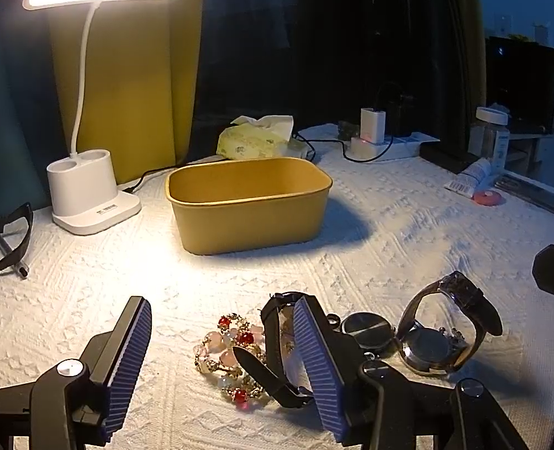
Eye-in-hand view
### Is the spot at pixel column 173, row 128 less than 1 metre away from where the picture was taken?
yes

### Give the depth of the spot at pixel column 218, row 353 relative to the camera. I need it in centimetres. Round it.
21 centimetres.

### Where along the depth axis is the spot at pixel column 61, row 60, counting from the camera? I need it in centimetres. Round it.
That's 35 centimetres.

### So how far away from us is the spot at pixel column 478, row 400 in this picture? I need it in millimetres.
65 millimetres from the camera.

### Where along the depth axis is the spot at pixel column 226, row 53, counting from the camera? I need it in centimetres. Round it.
I'd estimate 68 centimetres.

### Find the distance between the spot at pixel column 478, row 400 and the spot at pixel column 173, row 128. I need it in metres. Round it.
roughly 0.55 metres

